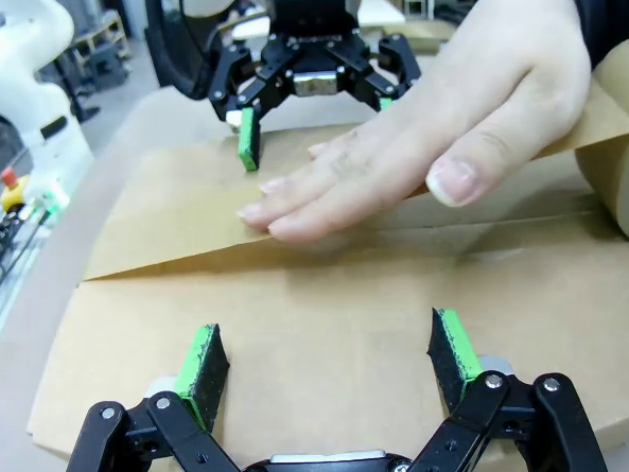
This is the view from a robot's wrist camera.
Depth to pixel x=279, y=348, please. 0.142 m
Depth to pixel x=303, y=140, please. 0.268 m
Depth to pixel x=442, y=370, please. 0.120 m
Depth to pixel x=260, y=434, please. 0.120 m
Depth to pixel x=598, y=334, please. 0.136 m
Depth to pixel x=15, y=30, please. 0.419 m
